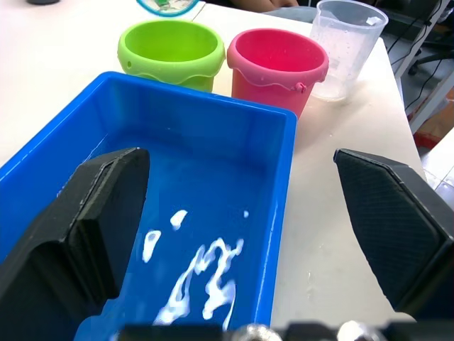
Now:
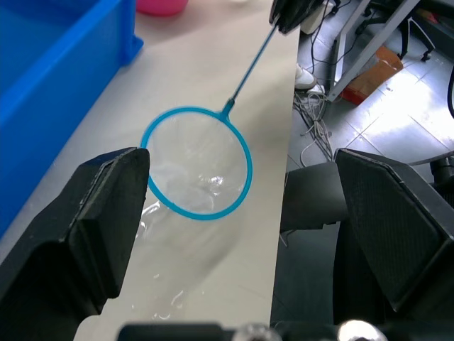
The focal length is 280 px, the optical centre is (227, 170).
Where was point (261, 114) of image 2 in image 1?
hidden
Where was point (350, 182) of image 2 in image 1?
on the gripper
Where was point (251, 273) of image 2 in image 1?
out of view
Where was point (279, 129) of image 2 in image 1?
hidden
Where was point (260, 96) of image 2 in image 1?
hidden
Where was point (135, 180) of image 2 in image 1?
on the gripper
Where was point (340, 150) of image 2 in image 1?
on the gripper
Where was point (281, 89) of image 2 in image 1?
hidden
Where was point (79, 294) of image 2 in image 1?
on the gripper
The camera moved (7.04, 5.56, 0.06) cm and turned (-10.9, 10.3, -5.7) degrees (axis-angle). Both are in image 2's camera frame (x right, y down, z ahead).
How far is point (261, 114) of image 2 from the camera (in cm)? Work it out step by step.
Match in image 1: hidden, so can't triangulate
Estimated depth ≈ 31.0 cm
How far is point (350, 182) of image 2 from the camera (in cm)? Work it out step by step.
Match in image 1: it moves with the camera, so can't triangulate
Estimated depth ≈ 8.9 cm
